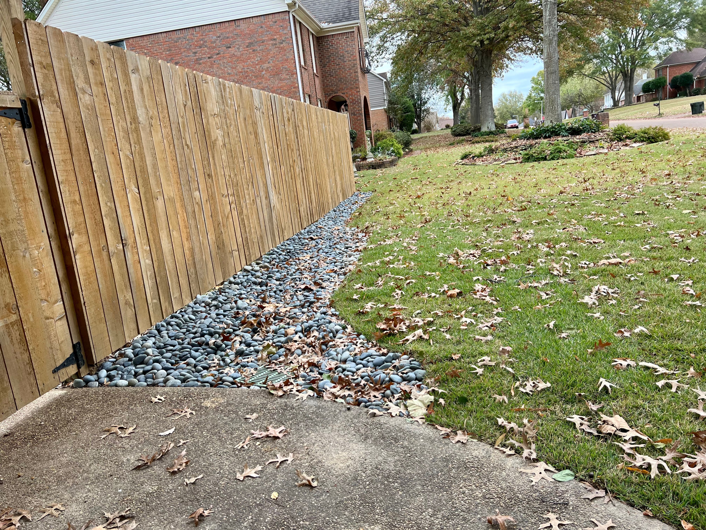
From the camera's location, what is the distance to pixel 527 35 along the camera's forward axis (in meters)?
29.8

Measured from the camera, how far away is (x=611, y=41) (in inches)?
2376

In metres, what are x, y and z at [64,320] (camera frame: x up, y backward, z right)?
(-0.36, -3.17, -1.89)

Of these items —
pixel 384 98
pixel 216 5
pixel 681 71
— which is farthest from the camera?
pixel 681 71

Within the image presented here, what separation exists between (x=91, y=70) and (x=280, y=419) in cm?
284

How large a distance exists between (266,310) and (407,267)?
1866 millimetres

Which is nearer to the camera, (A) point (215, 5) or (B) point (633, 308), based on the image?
(B) point (633, 308)

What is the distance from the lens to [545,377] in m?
3.17

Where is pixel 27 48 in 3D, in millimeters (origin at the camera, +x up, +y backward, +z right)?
(1352, -3021, -2033)

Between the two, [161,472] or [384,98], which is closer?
[161,472]

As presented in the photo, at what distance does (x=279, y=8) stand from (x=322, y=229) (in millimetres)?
14559

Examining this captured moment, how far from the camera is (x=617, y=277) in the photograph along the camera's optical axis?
4.71 metres

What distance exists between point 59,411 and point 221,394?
1.01 metres

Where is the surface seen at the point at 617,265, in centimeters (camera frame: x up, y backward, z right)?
(-1, -503, 275)

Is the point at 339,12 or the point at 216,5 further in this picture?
the point at 339,12

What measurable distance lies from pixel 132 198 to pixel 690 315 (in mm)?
4469

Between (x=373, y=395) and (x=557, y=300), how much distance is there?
2103 mm

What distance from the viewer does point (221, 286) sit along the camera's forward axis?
554 centimetres

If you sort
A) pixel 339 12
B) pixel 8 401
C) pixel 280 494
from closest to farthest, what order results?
1. pixel 280 494
2. pixel 8 401
3. pixel 339 12

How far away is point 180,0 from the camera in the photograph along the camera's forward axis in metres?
20.5

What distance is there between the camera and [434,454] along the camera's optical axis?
2.58 meters

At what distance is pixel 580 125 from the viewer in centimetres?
1809

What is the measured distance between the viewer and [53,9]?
20625mm
